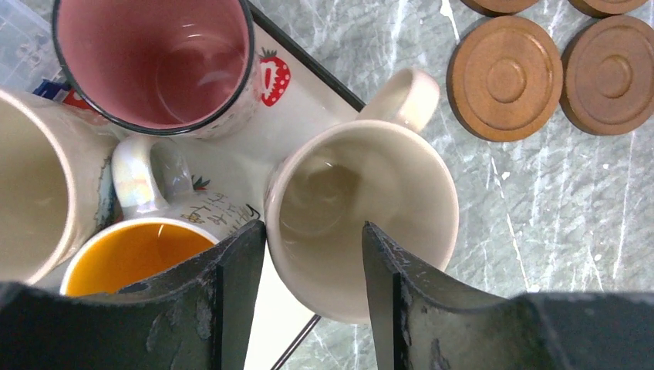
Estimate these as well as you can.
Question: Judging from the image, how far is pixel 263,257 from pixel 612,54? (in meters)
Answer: 0.374 meters

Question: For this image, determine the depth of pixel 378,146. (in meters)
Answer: 0.190 meters

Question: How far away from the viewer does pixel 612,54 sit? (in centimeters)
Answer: 31.0 centimeters

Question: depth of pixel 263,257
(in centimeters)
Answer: 14.6 centimeters

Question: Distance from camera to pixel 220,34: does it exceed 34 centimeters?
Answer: no

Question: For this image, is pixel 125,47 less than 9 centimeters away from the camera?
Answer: no

